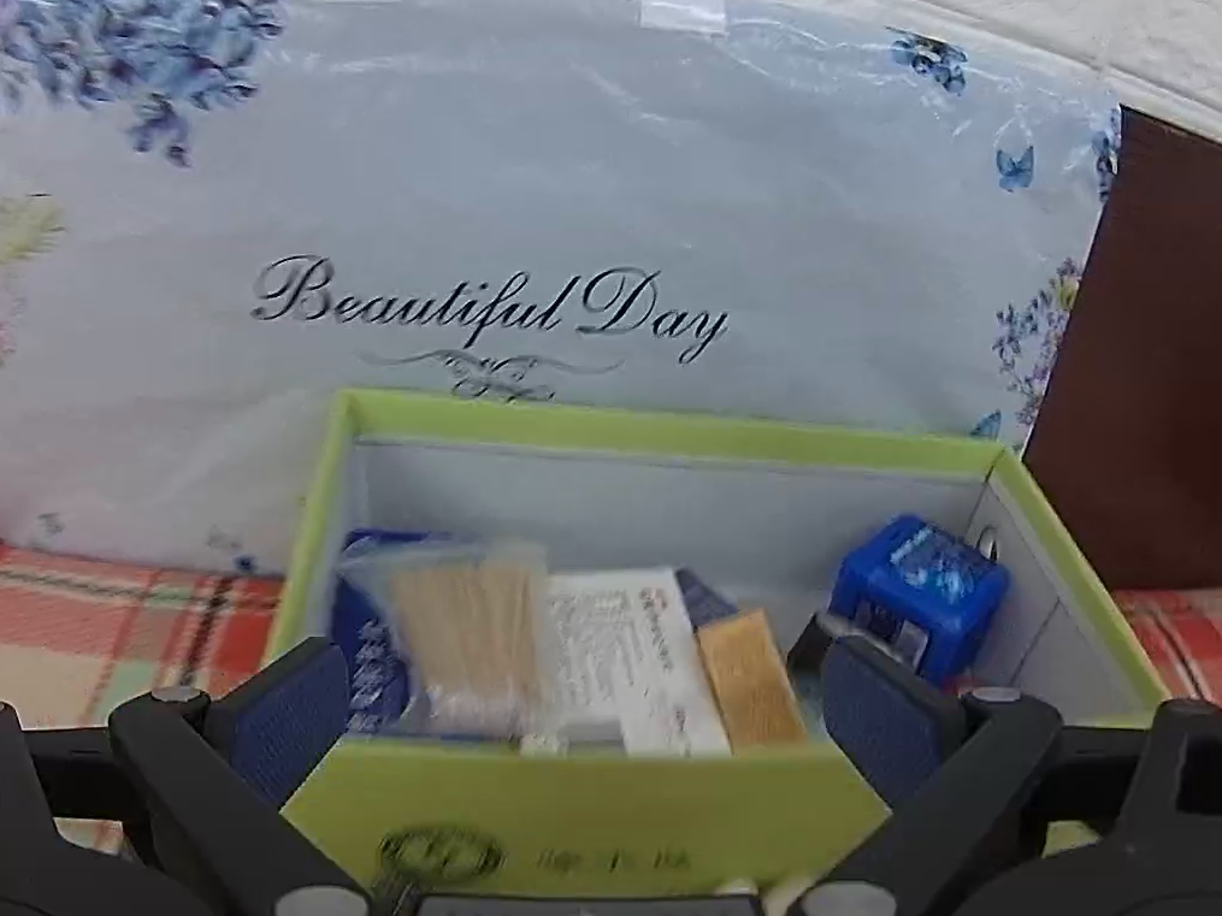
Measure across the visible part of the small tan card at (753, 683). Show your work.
Real span ~ 2.6 cm
Opposite edges: (713, 697), (787, 673)
Span in pixels = sqrt((787 - 713)**2 + (697 - 673)**2) = 78 px
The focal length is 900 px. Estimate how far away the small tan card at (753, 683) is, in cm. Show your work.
Distance from the camera = focal length * real span / span in pixels = 900 * 2.6 / 78 = 30.0 cm
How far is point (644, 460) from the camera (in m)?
0.349
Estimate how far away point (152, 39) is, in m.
0.255
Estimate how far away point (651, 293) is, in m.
0.321
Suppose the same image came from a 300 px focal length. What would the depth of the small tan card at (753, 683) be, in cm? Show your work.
Distance from the camera = focal length * real span / span in pixels = 300 * 2.6 / 78 = 10.0 cm
